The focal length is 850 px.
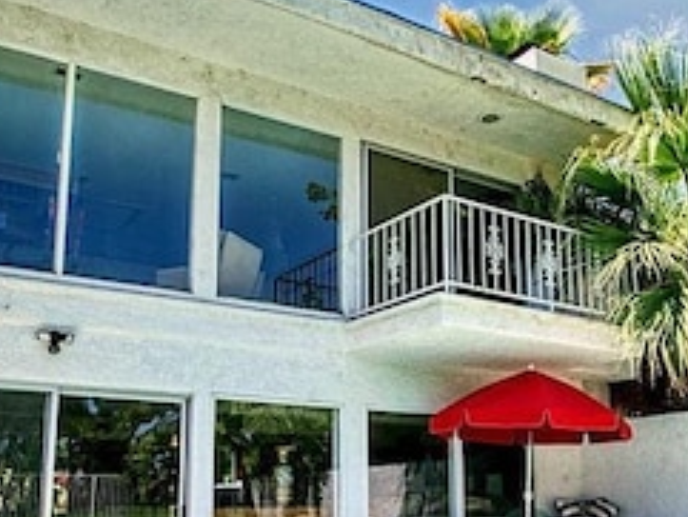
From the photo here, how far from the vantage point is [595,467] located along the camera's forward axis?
38.1ft

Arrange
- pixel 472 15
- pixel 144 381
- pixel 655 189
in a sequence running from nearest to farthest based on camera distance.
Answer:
pixel 144 381
pixel 655 189
pixel 472 15

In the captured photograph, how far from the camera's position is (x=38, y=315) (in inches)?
328

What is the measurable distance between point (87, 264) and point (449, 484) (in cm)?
529

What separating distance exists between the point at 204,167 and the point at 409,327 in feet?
9.68

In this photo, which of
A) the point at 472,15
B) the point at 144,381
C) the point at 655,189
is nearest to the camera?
the point at 144,381

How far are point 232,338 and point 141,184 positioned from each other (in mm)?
1934

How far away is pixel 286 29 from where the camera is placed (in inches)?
364

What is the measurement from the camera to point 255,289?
32.3 ft

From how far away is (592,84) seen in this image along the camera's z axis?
14.3 meters

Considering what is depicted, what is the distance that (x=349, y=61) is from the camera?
988 cm

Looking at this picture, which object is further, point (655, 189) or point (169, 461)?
point (655, 189)

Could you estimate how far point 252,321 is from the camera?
9561mm

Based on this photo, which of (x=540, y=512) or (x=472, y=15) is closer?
(x=540, y=512)

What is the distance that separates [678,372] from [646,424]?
124cm

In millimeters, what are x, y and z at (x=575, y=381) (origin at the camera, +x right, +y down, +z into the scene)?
(3311, 1776, 11954)

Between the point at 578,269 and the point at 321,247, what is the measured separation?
10.5 feet

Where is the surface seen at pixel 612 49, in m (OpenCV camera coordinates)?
(3.45, -2.62, 11.20)

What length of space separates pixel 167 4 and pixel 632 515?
8.49 meters

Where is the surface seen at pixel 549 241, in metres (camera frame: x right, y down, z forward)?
(2.53, -0.18, 10.48)

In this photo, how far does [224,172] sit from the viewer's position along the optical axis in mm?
9995

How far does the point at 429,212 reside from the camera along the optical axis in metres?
10.4

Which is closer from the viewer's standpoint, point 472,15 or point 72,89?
point 72,89
